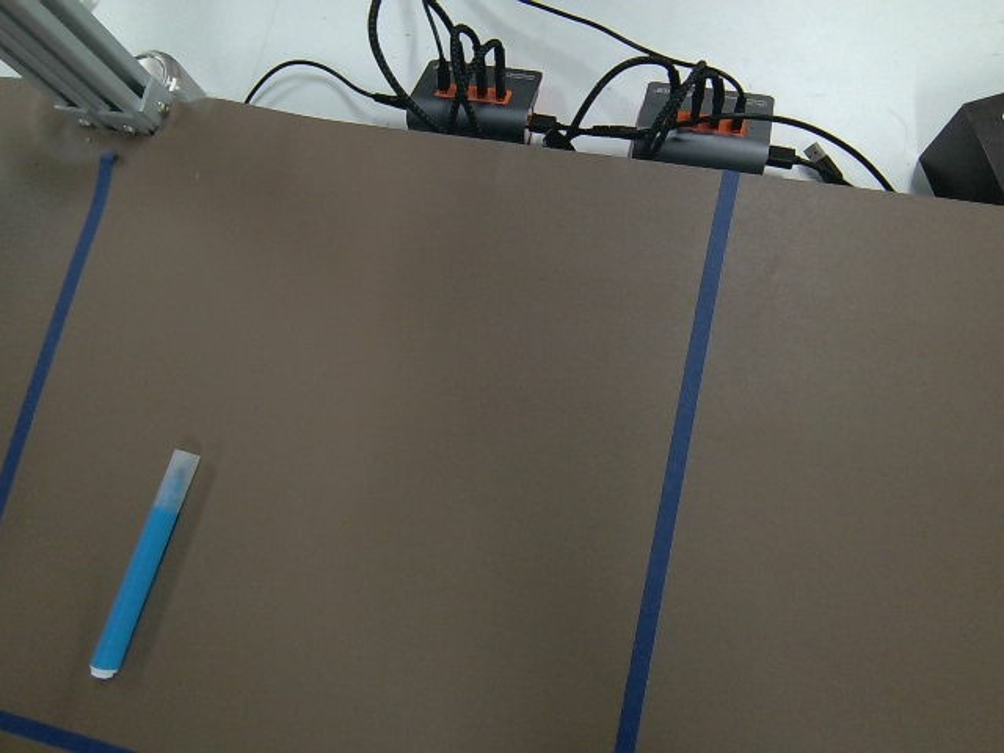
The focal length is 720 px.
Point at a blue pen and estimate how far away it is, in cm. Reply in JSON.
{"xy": [154, 537], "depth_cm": 42.0}
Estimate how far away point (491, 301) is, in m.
0.436
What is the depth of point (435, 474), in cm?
41.8
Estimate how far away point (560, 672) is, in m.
0.385
